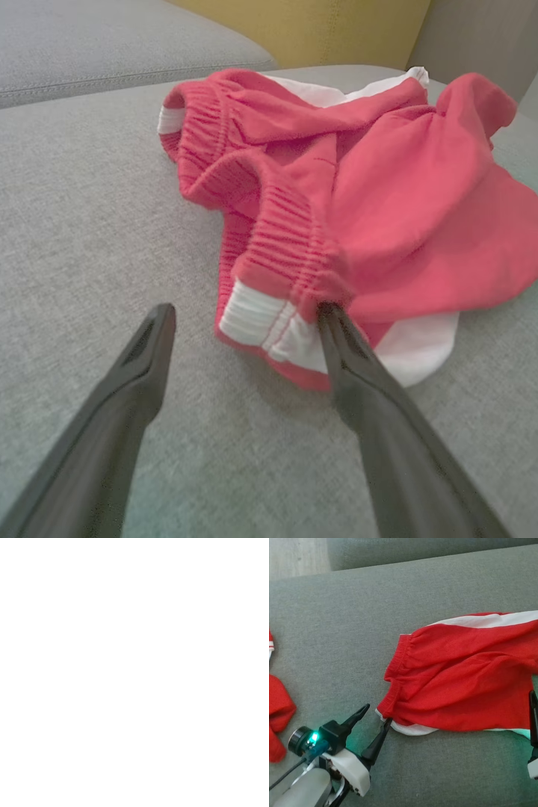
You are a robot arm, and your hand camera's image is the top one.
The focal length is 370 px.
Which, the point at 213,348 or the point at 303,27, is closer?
the point at 213,348

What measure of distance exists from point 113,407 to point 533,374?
0.16 m

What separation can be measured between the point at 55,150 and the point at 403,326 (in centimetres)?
21.3

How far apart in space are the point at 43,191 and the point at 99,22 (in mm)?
495

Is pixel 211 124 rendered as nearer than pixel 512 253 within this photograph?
Yes

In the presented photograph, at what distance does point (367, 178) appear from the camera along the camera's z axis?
17.5 centimetres

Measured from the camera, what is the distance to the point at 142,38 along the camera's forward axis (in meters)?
0.53

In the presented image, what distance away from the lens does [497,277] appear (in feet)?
0.56

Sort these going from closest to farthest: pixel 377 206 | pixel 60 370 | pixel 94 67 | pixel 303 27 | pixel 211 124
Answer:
1. pixel 60 370
2. pixel 211 124
3. pixel 377 206
4. pixel 94 67
5. pixel 303 27

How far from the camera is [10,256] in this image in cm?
14.3

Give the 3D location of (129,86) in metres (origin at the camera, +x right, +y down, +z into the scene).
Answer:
(-0.185, -0.243, 0.482)

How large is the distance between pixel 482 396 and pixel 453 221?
83 mm

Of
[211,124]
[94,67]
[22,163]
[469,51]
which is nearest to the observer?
[211,124]

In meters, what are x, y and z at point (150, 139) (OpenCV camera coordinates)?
(-0.077, -0.083, 0.234)

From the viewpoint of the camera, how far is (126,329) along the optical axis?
0.420 ft

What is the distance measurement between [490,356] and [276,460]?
0.333 feet

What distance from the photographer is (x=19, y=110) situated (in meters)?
0.25

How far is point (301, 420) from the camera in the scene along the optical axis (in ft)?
0.38

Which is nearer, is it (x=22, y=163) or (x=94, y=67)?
(x=22, y=163)

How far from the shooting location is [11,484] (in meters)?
0.09

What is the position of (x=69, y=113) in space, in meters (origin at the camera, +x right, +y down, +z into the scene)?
(-0.143, -0.111, 0.255)

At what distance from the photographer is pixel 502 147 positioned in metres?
0.35

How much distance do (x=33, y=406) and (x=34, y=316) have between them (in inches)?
1.39
